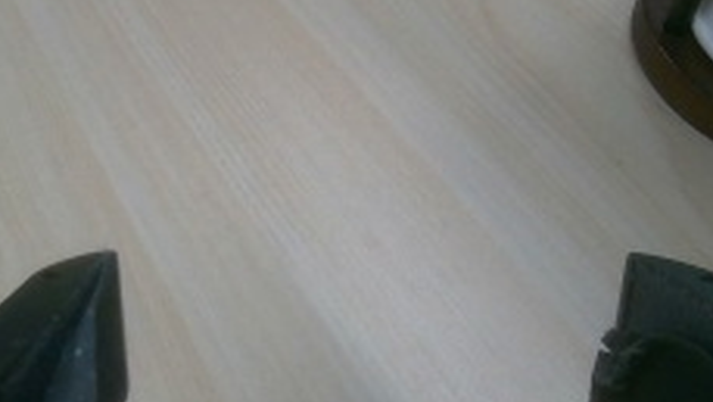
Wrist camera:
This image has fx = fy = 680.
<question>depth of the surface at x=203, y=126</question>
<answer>0.204 metres</answer>
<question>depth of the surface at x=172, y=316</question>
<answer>0.167 metres</answer>
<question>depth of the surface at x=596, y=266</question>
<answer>0.177 metres</answer>
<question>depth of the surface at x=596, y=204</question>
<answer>0.189 metres</answer>
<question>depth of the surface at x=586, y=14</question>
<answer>0.234 metres</answer>
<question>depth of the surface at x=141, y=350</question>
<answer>0.162 metres</answer>
